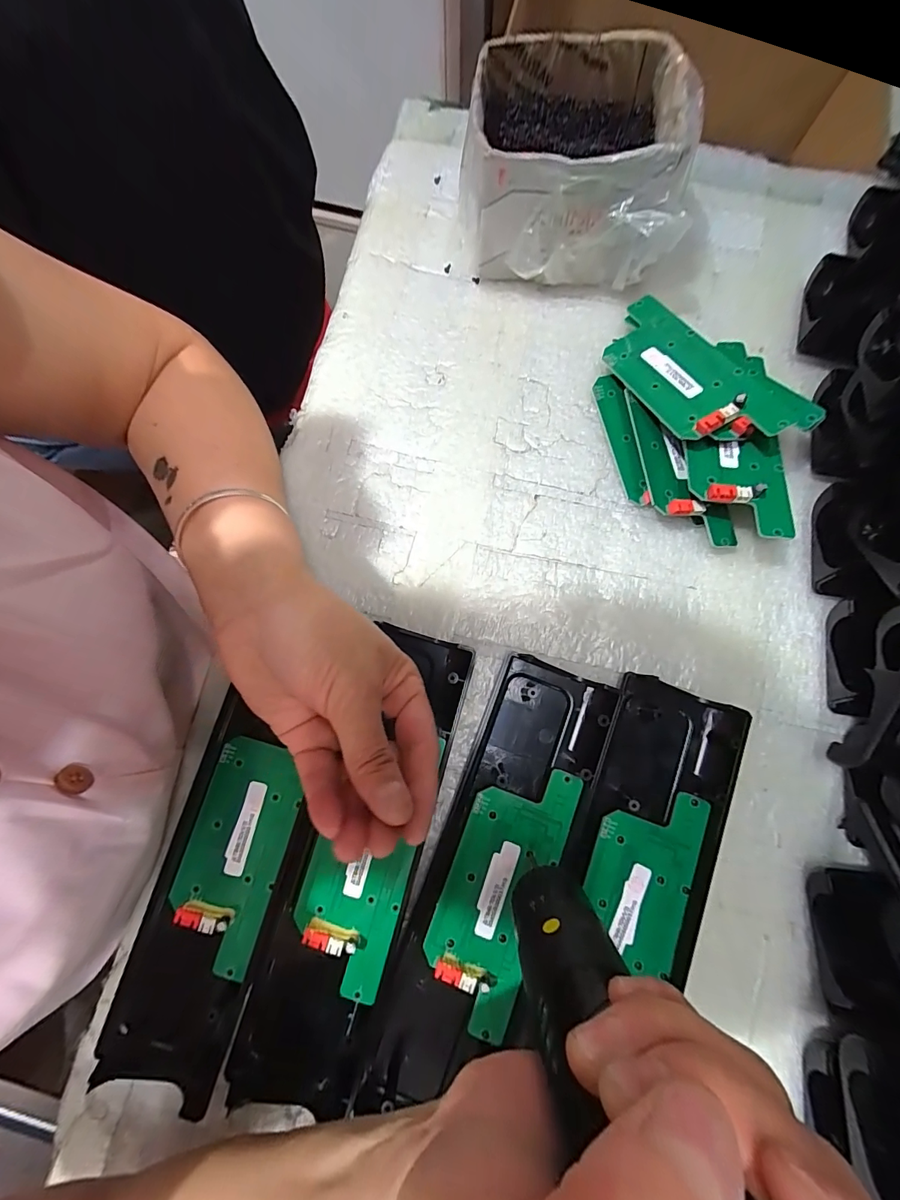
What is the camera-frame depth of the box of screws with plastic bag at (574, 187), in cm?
27.6
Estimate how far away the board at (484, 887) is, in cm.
23.3
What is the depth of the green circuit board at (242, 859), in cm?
23.3
